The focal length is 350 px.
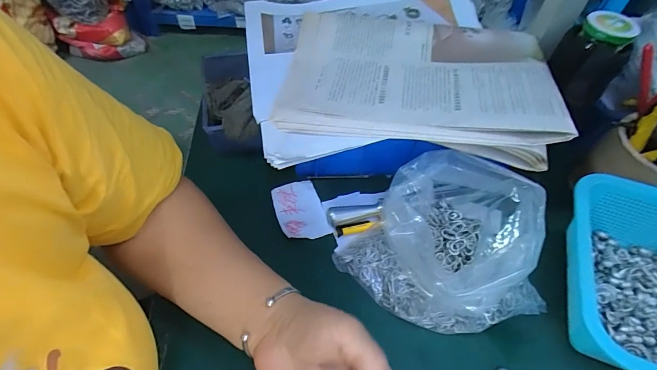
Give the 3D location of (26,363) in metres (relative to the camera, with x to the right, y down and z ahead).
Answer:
(-0.129, 0.076, 0.150)

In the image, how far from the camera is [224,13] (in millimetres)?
2022

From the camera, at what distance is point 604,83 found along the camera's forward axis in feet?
1.16

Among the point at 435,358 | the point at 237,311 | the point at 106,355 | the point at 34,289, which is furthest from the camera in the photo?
the point at 435,358

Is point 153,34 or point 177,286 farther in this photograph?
point 153,34

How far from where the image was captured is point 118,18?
78.75 inches

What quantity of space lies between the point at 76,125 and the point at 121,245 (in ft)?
0.41

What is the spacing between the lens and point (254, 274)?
0.898 ft

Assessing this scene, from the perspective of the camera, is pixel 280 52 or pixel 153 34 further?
pixel 153 34

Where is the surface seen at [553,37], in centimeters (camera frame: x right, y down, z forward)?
(25.9, -16.9, 40.3)

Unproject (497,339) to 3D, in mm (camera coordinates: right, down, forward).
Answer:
(156, 143, 325)

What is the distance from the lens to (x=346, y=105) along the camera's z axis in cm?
35.4

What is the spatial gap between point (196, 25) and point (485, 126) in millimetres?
2162

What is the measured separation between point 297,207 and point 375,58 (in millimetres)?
192

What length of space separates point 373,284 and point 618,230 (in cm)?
27.4

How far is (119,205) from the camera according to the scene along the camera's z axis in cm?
22.7

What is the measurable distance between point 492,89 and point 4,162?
1.240 ft

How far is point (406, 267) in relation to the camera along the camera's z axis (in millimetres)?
341

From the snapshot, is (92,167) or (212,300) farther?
(212,300)

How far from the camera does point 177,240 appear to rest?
280 millimetres

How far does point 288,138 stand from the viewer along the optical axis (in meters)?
0.35

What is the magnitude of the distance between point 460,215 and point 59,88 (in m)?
0.34

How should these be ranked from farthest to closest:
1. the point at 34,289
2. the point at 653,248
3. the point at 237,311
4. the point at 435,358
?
1. the point at 653,248
2. the point at 435,358
3. the point at 237,311
4. the point at 34,289
